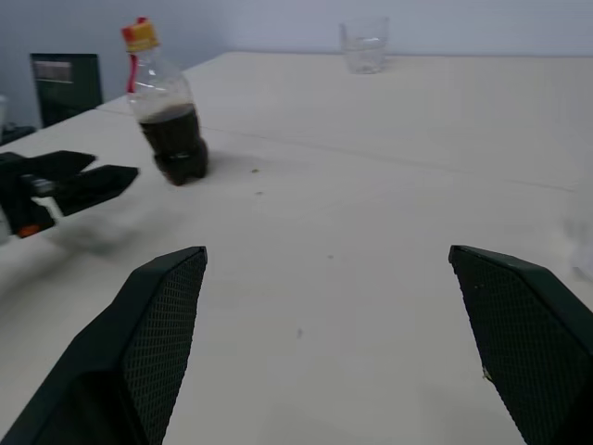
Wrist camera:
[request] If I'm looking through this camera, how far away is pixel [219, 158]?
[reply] 46.9 centimeters
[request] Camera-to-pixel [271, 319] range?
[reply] 26.0 centimeters
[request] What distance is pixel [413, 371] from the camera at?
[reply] 21.2 centimeters
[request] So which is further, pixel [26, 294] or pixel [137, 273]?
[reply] pixel [26, 294]
